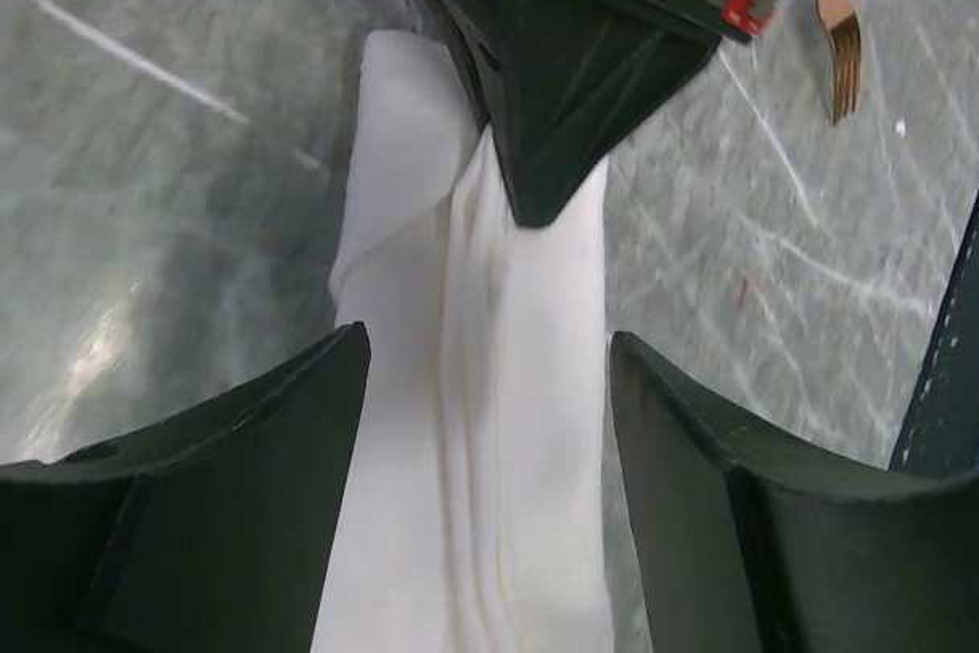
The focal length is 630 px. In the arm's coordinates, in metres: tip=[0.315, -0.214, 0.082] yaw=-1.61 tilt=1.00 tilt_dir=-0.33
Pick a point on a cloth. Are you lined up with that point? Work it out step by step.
Cloth: at (470, 544)
Where the gripper would land if lowered vertically: (423, 334)
Offset right in the image ≈ 0.016 m
Offset up in the image ≈ -0.067 m
Image right, in the arm's axes = (cos(yaw), sin(yaw)) = (cos(-1.61), sin(-1.61)) = (-0.039, -0.999)
Image up, in the arm's axes = (-sin(yaw), cos(yaw)) = (0.999, -0.039)
Move = offset right × image right + offset up × image up = 0.016 × (-0.039, -0.999) + (-0.067) × (0.999, -0.039) = (-0.068, -0.013) m
Goal = tip + move = (0.315, -0.214) + (-0.068, -0.013) = (0.247, -0.227) m
Distance to move = √((-0.068)² + (-0.013)²) = 0.069 m
Lined up (within 0.02 m)? 0.069 ≥ 0.02, so no
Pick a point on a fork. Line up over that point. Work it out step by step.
Fork: at (838, 16)
Where the gripper would land if lowered vertically: (423, 334)
Offset right in the image ≈ 0.182 m
Offset up in the image ≈ 0.137 m
Image right, in the arm's axes = (cos(yaw), sin(yaw)) = (cos(-1.61), sin(-1.61)) = (-0.039, -0.999)
Image up, in the arm's axes = (-sin(yaw), cos(yaw)) = (0.999, -0.039)
Move = offset right × image right + offset up × image up = 0.182 × (-0.039, -0.999) + 0.137 × (0.999, -0.039) = (0.130, -0.187) m
Goal = tip + move = (0.315, -0.214) + (0.130, -0.187) = (0.445, -0.401) m
Distance to move = √(0.130² + (-0.187)²) = 0.228 m
Lined up before moving (within 0.02 m)? 0.228 ≥ 0.02, so no
